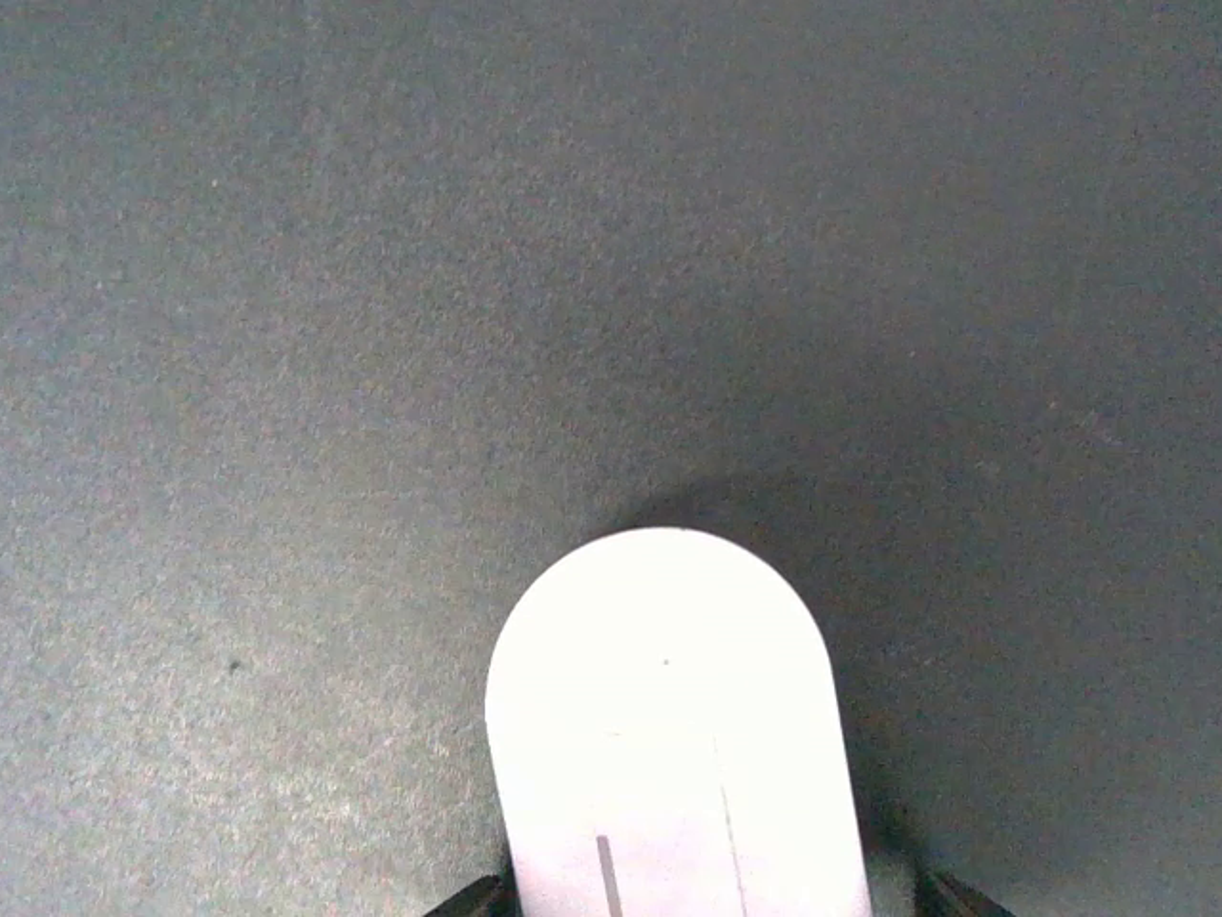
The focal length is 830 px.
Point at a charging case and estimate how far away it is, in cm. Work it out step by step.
Pixel: (663, 707)
Opposite edges: (493, 764), (836, 709)
Span in pixels = √((836 - 493)² + (764 - 709)²) = 347 px
Actual span ≈ 3.9 cm
Depth = focal length × actual span / span in pixels = 830 × 3.9 / 347 = 9.3 cm
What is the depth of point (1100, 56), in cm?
10.5
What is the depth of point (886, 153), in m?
0.10
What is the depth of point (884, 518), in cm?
10.7
